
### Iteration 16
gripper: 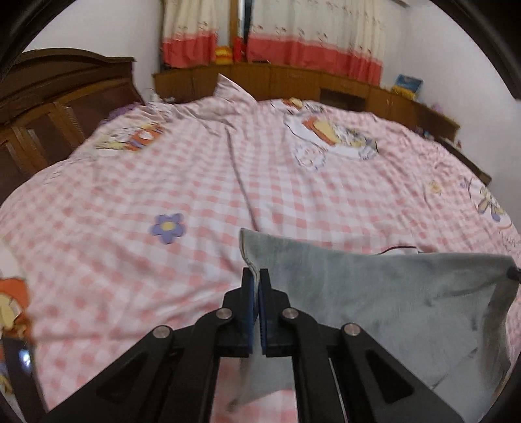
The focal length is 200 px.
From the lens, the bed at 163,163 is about 15 inches away.
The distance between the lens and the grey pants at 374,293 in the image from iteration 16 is 7 inches.

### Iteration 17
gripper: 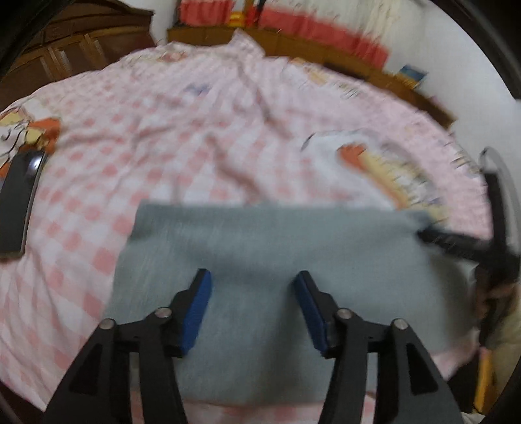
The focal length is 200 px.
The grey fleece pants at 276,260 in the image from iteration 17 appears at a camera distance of 5 inches.

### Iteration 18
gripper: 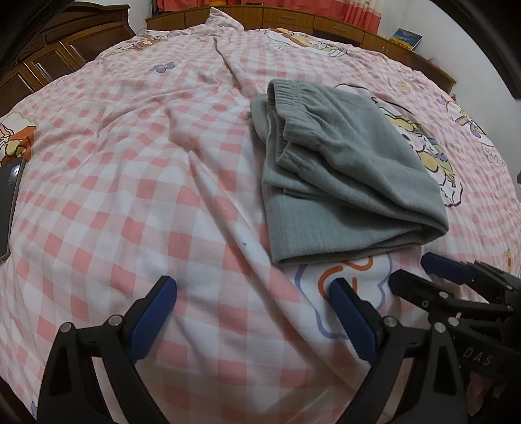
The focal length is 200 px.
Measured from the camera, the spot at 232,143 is 6 inches away.
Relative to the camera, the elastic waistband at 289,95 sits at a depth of 6 inches.
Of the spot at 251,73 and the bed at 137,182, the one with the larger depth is the spot at 251,73.
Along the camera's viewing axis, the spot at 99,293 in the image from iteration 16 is 7 inches out.
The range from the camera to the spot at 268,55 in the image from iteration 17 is 59 inches.
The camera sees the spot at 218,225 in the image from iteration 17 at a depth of 6 inches.
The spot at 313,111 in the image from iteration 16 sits 32 inches from the camera.
